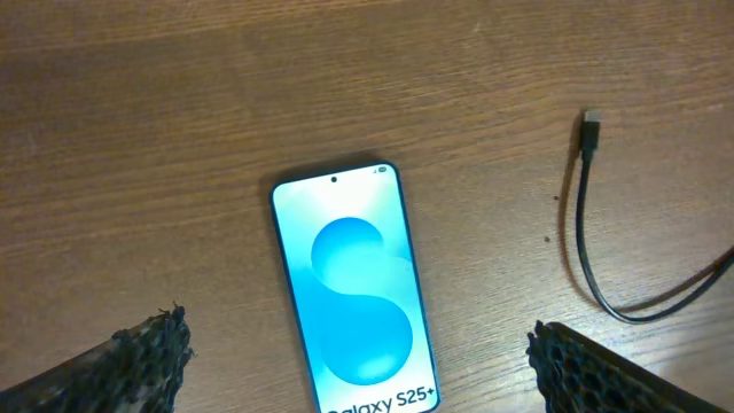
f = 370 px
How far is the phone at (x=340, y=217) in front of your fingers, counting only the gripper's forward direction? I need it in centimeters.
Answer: 12.3 cm or so.
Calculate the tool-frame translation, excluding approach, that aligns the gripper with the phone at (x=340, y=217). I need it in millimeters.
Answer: Go 16 mm to the left and 29 mm down.
